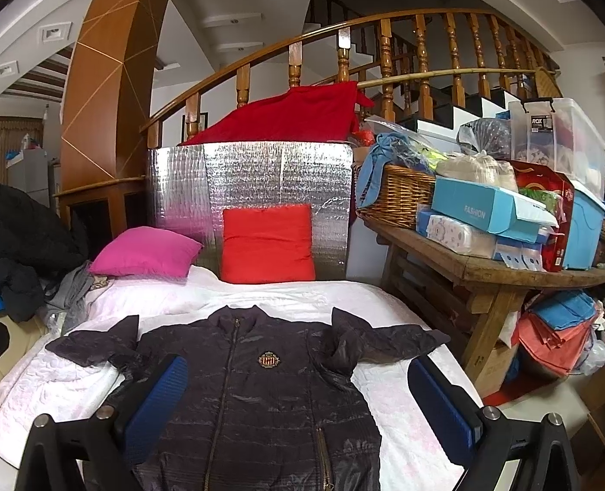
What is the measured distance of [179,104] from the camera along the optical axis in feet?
3.601

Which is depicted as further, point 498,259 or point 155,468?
point 498,259

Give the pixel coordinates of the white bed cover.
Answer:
(58, 379)

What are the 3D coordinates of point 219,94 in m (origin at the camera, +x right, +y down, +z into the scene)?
(-1.340, -2.559, 3.761)

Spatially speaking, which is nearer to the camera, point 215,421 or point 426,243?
point 215,421

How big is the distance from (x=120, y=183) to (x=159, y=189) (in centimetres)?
22.0

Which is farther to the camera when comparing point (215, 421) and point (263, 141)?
point (263, 141)

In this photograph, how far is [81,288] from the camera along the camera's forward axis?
681 millimetres

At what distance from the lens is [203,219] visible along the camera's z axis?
3.970 ft

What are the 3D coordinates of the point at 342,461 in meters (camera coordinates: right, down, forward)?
(0.064, 0.318, 0.296)

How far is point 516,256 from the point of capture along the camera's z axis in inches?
21.88

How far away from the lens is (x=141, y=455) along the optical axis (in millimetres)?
55

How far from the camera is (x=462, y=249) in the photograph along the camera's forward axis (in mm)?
575

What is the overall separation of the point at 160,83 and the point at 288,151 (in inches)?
152.69

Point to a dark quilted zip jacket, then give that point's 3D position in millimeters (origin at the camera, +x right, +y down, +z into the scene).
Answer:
(265, 409), at (-65, 289, 403)

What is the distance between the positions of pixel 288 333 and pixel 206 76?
453.7 centimetres

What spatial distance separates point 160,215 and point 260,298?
0.722 metres

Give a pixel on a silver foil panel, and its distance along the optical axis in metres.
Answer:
[248,176], 1.184 metres

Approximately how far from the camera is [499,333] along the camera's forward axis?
62.3 cm

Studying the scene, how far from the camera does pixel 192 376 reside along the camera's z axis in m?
0.467

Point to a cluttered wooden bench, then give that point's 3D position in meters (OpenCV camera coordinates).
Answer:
[477,267], at (0.398, 0.037, 0.510)
